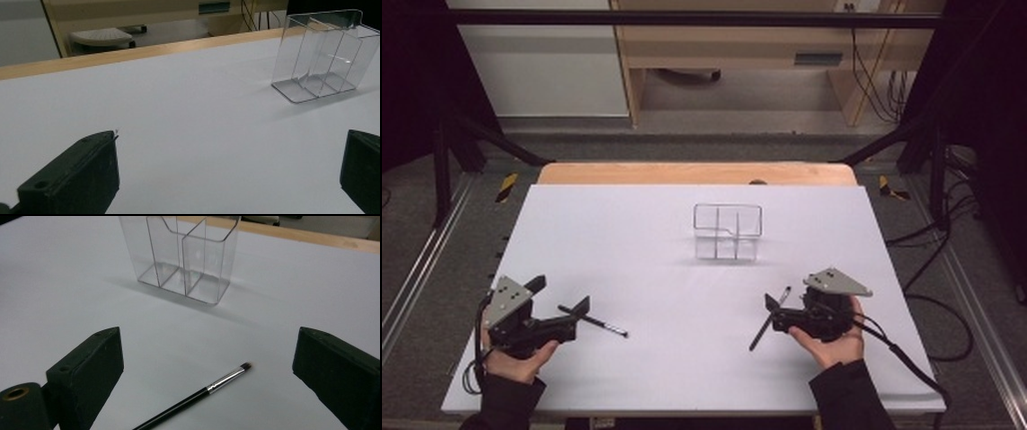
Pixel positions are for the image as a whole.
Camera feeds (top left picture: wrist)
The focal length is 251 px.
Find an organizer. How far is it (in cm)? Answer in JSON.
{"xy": [325, 57], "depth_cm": 30.4}
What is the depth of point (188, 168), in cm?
24.7
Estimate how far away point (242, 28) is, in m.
1.71
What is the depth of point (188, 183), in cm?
23.3
